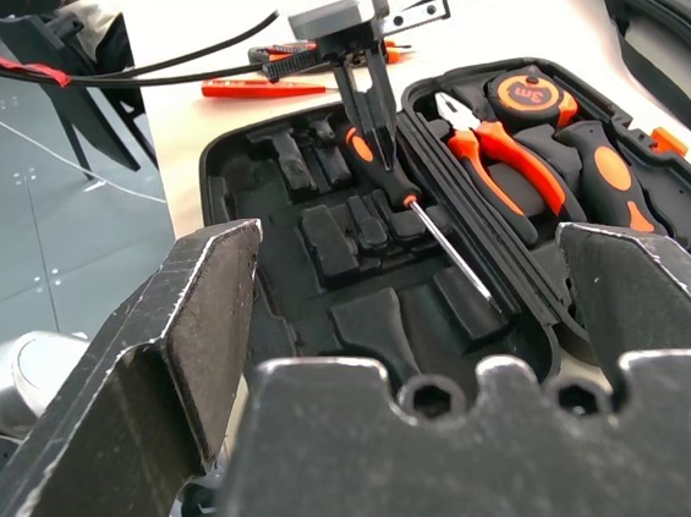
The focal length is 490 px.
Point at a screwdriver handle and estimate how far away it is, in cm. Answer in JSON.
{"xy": [610, 186], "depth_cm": 29.0}
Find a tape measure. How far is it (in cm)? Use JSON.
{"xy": [524, 95], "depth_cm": 35.7}
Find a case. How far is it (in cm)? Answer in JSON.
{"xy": [355, 281], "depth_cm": 27.3}
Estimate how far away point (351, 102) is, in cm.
28.5
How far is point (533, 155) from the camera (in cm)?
31.2
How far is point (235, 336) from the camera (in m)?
0.082
